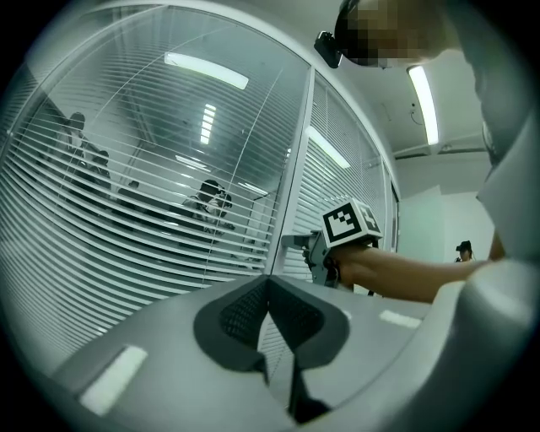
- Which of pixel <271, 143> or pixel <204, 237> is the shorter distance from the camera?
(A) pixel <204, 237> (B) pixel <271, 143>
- A
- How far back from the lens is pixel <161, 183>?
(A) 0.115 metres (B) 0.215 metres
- B
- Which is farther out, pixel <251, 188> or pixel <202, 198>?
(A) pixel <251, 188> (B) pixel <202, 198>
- A
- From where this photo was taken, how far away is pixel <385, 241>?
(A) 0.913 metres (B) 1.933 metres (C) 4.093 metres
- A
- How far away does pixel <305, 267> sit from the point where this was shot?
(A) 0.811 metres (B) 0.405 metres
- B
